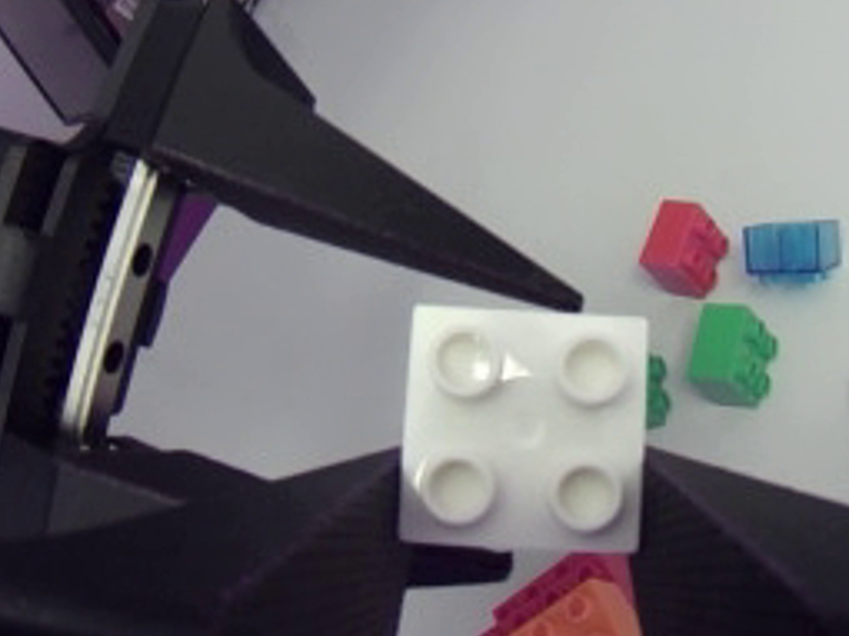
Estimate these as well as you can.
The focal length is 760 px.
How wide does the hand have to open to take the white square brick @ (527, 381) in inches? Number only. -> 1.2
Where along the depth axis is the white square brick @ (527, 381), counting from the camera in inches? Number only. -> 3.8
